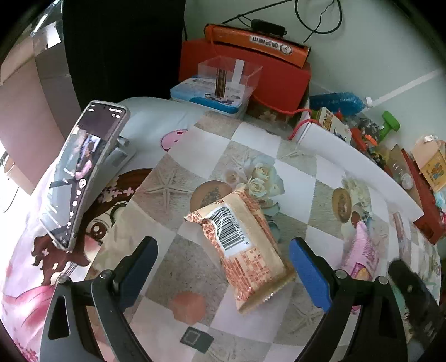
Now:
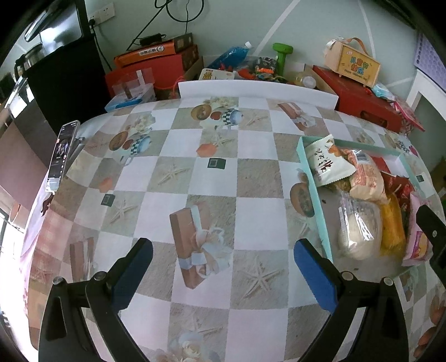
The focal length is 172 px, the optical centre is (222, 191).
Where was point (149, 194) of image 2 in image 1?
[275, 345]
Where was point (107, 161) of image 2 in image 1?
[188, 250]
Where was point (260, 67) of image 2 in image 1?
[367, 132]
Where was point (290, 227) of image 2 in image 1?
out of view
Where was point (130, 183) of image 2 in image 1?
[246, 324]
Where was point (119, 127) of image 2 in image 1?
[211, 166]
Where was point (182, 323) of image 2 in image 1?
out of view
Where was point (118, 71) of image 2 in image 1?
[205, 44]
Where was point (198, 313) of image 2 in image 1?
out of view
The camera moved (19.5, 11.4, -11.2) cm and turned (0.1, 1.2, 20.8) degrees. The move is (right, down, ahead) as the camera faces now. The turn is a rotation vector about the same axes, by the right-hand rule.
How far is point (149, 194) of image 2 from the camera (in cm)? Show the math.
Match in image 1: (275, 345)
Lens distortion: too large to triangulate
Depth ≈ 21.9 cm
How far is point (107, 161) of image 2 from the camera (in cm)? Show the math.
Match in image 1: (188, 250)
Lens distortion: too large to triangulate
Depth ≈ 25.7 cm
